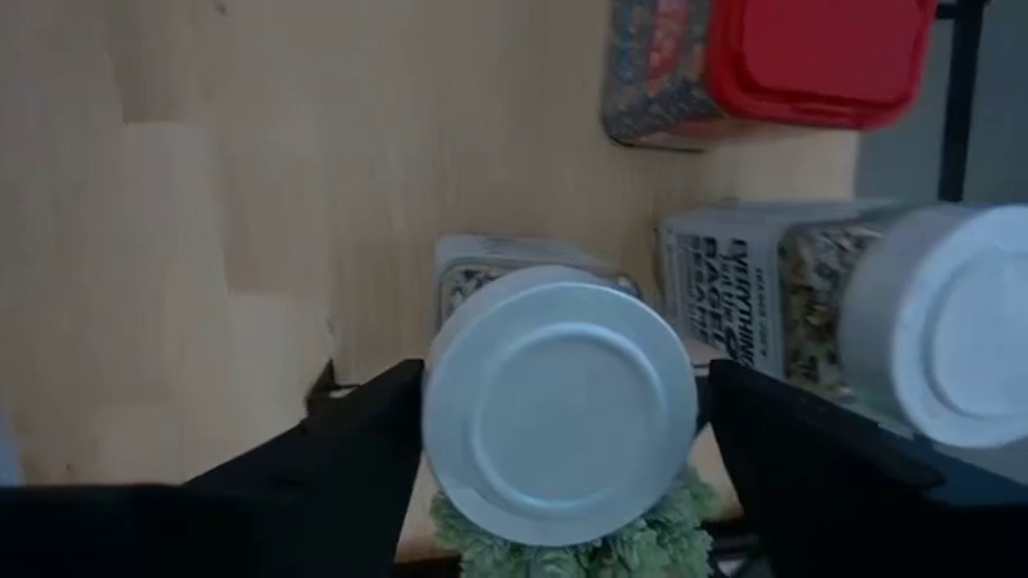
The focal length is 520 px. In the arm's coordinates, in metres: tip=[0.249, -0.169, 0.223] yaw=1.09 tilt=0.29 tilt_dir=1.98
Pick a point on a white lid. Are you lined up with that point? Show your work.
White lid: pixel (558, 415)
Spot straight below the gripper: (567, 379)
Offset right in the picture ≈ -0.008 m
Offset up in the picture ≈ 0.002 m
Picture right, in the arm's axes = (cos(yaw), sin(yaw)) = (cos(1.09), sin(1.09)) = (0.462, 0.887)
Picture up, in the arm's axes = (-sin(yaw), cos(yaw)) = (-0.887, 0.462)
Move = offset right × picture right + offset up × picture up = -0.008 × (0.462, 0.887) + 0.002 × (-0.887, 0.462) = (-0.005, -0.006) m
Target = tip + move = (0.249, -0.169) + (-0.005, -0.006) = (0.244, -0.175) m
Distance to move = √((-0.005)² + (-0.006)²) = 0.008 m
Lined up (within 0.02 m)? 0.008 < 0.02, so yes
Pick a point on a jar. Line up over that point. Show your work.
Jar: pixel (858, 296)
Spot straight below the gripper: (567, 379)
Offset right in the picture ≈ 0.051 m
Offset up in the picture ≈ 0.019 m
Picture right, in the arm's axes = (cos(yaw), sin(yaw)) = (cos(1.09), sin(1.09)) = (0.462, 0.887)
Picture up, in the arm's axes = (-sin(yaw), cos(yaw)) = (-0.887, 0.462)
Move = offset right × picture right + offset up × picture up = 0.051 × (0.462, 0.887) + 0.019 × (-0.887, 0.462) = (0.007, 0.054) m
Target = tip + move = (0.249, -0.169) + (0.007, 0.054) = (0.256, -0.115) m
Distance to move = √(0.007² + 0.054²) = 0.054 m
Lined up before the move (within 0.02 m)? 0.054 ≥ 0.02, so no
